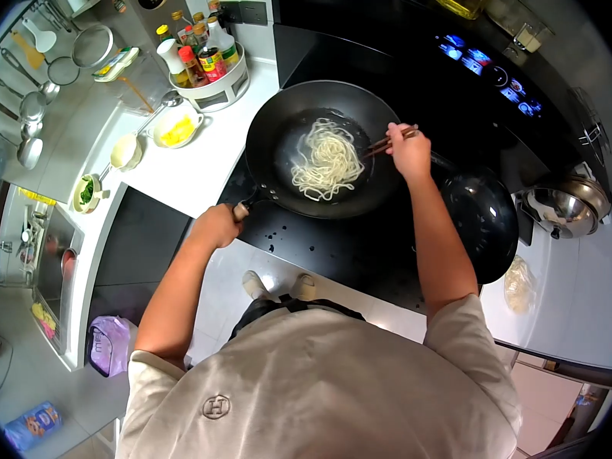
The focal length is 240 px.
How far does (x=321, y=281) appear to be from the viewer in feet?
4.444

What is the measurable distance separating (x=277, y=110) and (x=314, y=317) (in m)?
0.462

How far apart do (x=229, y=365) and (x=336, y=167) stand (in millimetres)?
482

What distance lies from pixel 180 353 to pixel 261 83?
0.799 meters

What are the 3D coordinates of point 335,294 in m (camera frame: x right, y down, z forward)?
(0.180, 0.391, 1.382)

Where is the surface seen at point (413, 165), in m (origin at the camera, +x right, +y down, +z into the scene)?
(0.177, -0.103, 0.346)

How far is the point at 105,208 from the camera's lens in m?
0.600

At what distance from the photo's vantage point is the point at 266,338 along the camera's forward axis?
0.317 m

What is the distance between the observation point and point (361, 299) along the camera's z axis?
1.462m

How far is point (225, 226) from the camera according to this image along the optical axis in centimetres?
39.2

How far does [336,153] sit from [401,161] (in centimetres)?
23.4

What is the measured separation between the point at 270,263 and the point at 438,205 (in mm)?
1159

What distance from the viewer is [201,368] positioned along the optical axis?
0.240 meters

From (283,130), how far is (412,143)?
1.063 feet

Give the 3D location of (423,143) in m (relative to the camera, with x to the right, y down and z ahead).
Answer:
(0.201, -0.145, 0.345)

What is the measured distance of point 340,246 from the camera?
0.621 meters

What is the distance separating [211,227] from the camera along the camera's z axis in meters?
0.376

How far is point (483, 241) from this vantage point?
558 millimetres
